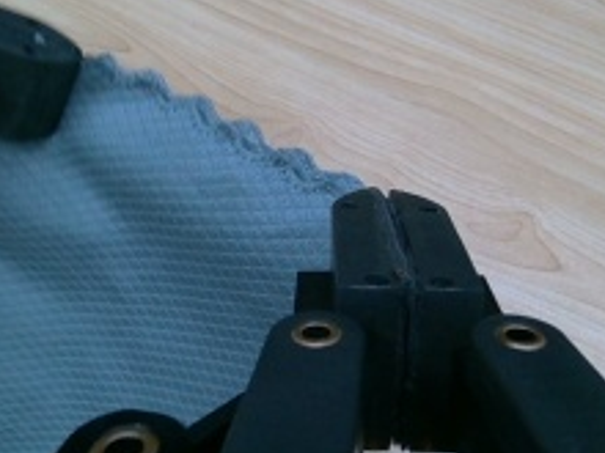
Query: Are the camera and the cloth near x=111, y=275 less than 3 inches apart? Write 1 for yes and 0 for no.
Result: 0
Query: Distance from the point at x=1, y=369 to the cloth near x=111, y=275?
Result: About 1.6 inches.
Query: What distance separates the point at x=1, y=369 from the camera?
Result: About 6.0 inches.
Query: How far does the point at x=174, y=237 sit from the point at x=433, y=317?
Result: About 2.6 inches.
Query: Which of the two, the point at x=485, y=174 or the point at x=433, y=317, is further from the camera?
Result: The point at x=485, y=174.
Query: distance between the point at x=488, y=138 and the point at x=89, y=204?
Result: About 7.0 inches.
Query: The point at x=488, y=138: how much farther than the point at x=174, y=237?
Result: About 5.2 inches.
